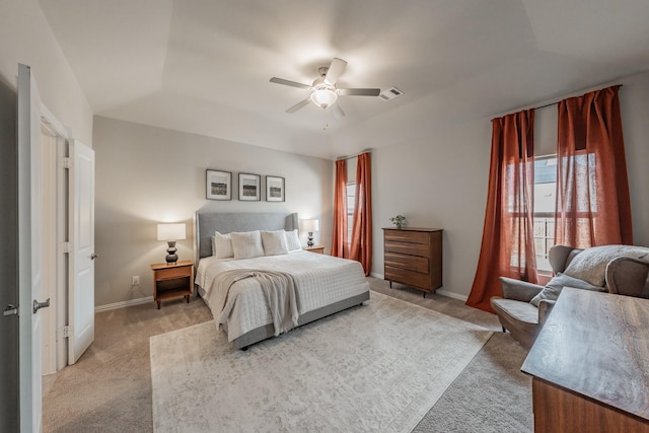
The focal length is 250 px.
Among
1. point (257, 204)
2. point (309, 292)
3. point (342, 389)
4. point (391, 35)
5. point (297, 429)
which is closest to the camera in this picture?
point (297, 429)

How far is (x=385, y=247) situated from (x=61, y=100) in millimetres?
4384

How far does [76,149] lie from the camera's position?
2.24 m

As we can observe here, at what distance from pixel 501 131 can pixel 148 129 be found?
17.0 ft

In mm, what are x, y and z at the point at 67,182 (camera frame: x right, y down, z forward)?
(-2315, -310, 2209)

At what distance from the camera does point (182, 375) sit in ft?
6.86

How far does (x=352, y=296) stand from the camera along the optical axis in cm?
335

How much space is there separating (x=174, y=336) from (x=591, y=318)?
11.4ft

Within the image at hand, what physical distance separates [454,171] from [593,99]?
5.28 feet

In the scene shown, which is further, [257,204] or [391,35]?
[257,204]

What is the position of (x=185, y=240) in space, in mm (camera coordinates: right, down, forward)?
(-2356, 411, 4145)

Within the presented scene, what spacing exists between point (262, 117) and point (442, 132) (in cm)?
308

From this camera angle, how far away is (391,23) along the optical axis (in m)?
2.17

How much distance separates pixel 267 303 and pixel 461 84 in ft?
11.9

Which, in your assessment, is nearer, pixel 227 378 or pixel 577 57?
pixel 227 378

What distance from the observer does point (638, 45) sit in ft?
7.19

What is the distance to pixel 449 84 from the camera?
3201 millimetres

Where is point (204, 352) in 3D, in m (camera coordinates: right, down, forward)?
(-1.20, 1.35, 2.44)

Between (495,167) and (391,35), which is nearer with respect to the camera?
(391,35)

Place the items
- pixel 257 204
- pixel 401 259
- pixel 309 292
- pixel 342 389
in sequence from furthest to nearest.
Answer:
pixel 257 204, pixel 401 259, pixel 309 292, pixel 342 389

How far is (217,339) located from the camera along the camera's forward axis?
2688 mm

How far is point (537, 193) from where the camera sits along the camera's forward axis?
3.17 metres

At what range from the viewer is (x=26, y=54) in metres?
1.53
